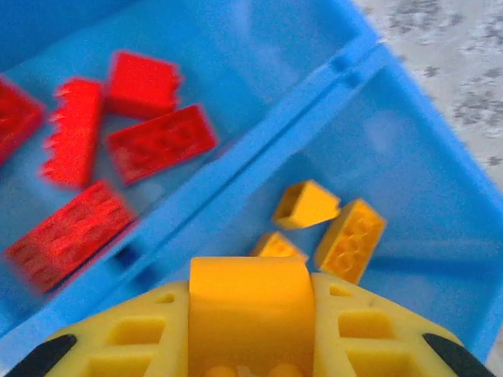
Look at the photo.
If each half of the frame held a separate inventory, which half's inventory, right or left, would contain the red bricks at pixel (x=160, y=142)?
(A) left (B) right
A

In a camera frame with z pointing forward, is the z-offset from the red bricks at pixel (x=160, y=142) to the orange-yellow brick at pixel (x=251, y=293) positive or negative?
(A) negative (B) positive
A

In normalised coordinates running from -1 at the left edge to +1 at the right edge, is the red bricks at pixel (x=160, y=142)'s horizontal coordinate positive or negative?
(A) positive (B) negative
B

